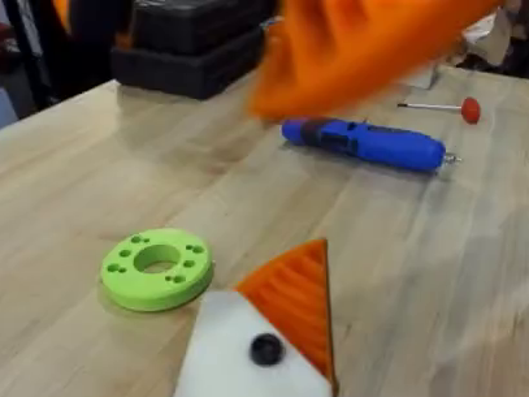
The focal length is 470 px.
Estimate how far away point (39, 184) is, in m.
0.517
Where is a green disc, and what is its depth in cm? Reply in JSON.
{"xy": [156, 268], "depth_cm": 41.6}
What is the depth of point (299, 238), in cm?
46.5
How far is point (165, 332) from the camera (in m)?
0.362
